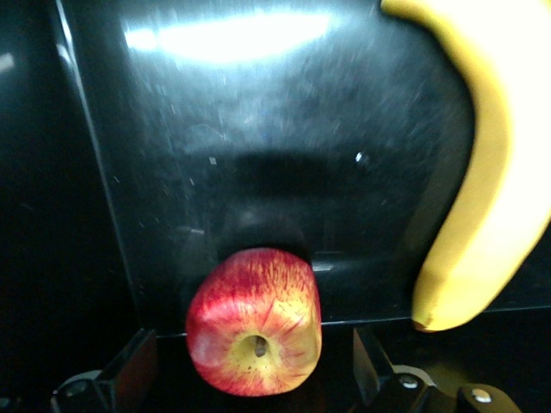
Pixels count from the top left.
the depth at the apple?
15.1 centimeters
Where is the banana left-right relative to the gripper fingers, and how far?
right 10.4 centimeters
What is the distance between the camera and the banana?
14.2 centimeters
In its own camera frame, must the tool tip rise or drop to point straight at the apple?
up
